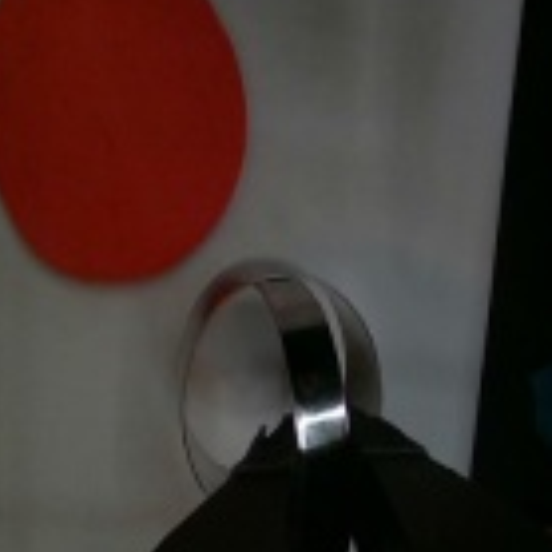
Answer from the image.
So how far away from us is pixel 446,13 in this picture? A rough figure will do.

~24 cm

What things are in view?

A shiny metal ring, a flat red rounded shape, a pale surface and a dark gripper.

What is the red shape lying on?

A pale, whitish surface.

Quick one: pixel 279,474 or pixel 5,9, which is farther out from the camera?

pixel 5,9

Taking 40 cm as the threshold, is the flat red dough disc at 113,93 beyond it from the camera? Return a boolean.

false

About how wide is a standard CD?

About 12 centimetres.

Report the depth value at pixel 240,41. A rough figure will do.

~23 cm

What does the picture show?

A dark gripper holds a shiny metal ring over a pale surface, near a flat red rounded shape.

